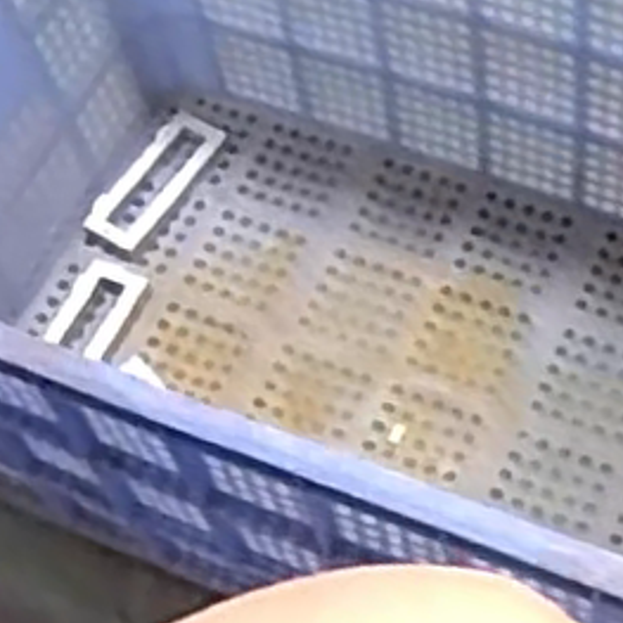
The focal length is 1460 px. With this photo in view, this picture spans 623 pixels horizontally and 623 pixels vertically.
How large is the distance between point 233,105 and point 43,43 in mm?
168

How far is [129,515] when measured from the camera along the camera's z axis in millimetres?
841

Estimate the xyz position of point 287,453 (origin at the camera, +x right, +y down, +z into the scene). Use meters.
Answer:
(-0.010, 0.060, 0.619)

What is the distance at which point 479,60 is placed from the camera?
0.901m

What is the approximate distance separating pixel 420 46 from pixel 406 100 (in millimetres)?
68

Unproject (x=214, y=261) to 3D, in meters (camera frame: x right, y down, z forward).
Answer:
(-0.066, -0.034, 1.010)

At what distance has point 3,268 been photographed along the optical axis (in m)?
0.957

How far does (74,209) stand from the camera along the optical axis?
39.51 inches

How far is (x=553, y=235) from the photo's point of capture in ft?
3.199

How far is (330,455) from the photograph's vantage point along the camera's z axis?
61.7 cm

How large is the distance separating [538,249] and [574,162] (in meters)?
0.065

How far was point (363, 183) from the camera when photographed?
1023mm

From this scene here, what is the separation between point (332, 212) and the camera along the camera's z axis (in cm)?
101.5

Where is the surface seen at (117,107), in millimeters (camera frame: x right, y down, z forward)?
(-132, -140, 1014)

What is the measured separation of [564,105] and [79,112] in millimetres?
323

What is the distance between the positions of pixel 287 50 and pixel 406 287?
180 mm

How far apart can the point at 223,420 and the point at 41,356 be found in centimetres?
9.3

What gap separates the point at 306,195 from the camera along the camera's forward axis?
3.368ft
